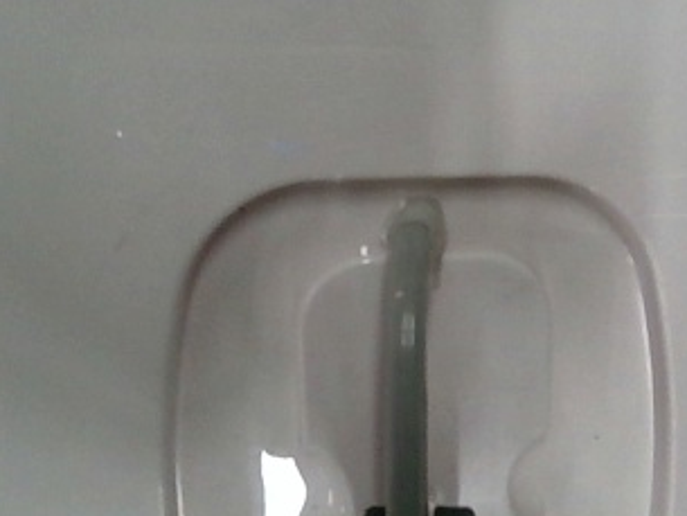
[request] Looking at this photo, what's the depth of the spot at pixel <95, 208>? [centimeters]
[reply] 22.0 cm
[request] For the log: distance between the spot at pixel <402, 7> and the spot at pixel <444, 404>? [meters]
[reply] 0.097 m
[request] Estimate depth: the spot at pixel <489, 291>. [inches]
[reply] 8.5 in
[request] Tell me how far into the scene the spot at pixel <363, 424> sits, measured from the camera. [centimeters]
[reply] 21.5 cm
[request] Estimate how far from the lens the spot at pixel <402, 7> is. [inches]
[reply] 8.2 in
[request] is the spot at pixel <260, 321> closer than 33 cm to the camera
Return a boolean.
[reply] true
